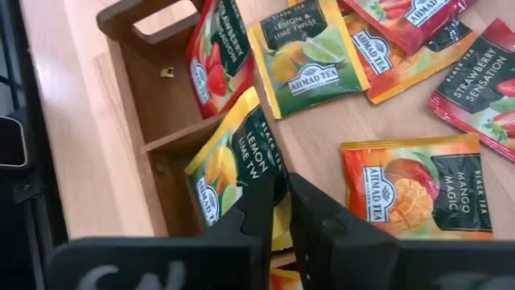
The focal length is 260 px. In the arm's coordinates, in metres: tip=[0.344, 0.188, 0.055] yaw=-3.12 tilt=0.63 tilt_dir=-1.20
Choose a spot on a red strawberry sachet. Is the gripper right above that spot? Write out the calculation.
Red strawberry sachet: at (408, 20)
Spot straight below the gripper: (296, 195)
Offset right in the image: about 0.076 m
Offset up in the image: about 0.109 m
Image right, in the arm's axes = (cos(yaw), sin(yaw)) = (cos(-3.12), sin(-3.12)) = (-1.000, -0.022)
Image up, in the arm's axes = (-sin(yaw), cos(yaw)) = (0.022, -1.000)
Move = offset right * image right + offset up * image up = 0.076 * (-1.000, -0.022) + 0.109 * (0.022, -1.000) = (-0.074, -0.111) m
Target = tip + move = (0.344, 0.188) + (-0.074, -0.111) = (0.270, 0.077) m
Length of the move = sqrt((-0.074)^2 + (-0.111)^2) = 0.133 m
Lined up (within 0.02 m)? 0.133 >= 0.02, so no
